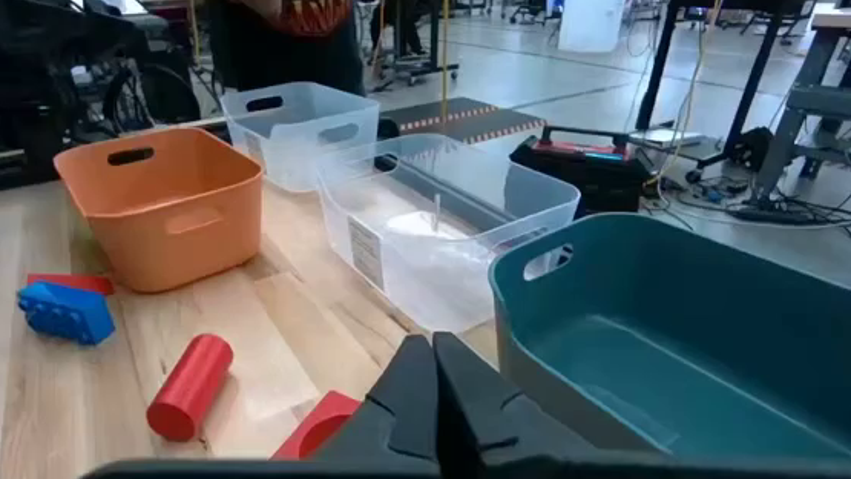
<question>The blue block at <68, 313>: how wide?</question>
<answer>roughly 3.5 cm</answer>
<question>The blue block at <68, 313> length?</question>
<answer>roughly 6.9 cm</answer>
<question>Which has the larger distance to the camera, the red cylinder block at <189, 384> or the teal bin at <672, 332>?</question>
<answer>the teal bin</answer>
